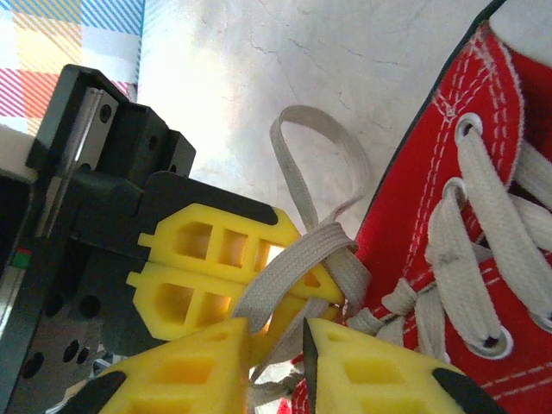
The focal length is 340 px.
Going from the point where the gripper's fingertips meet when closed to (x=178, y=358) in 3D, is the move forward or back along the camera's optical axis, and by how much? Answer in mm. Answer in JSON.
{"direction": "back", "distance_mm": 22}

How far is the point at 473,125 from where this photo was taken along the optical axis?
0.273 ft

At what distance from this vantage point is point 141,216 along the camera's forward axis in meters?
0.10

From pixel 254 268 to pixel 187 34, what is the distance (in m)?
0.32

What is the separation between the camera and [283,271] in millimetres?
97

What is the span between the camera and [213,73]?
0.30m

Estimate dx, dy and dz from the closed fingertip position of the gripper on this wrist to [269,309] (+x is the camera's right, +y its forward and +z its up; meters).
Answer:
(-0.002, 0.002, 0.007)

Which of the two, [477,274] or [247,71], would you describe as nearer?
[477,274]

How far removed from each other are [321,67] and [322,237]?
0.374ft

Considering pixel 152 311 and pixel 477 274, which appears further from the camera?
pixel 152 311

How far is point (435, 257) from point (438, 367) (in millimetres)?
27

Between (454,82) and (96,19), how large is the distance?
2.003 ft

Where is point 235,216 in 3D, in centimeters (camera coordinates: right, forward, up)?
(-1.1, 10.2, -0.2)

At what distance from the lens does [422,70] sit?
13.2 cm

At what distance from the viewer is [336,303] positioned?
0.357 feet

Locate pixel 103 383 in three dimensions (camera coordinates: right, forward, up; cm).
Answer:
(-3.1, 6.1, -3.2)

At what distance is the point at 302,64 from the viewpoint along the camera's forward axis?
0.634 feet

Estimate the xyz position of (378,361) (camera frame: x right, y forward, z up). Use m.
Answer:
(0.022, 0.071, -0.032)

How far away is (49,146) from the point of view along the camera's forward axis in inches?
3.89

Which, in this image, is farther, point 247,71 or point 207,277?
point 247,71

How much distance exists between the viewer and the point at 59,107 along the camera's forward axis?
10.1 centimetres

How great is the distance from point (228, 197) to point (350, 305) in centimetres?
5.3

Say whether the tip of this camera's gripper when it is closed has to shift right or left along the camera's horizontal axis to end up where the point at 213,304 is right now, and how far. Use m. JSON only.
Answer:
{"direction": "left", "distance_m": 0.019}

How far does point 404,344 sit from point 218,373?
4.9cm

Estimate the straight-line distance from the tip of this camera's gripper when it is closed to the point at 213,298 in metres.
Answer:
0.02

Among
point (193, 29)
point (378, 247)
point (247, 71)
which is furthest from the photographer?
point (193, 29)

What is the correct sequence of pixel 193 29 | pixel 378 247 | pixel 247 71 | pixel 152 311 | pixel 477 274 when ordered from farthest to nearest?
pixel 193 29 → pixel 247 71 → pixel 378 247 → pixel 152 311 → pixel 477 274
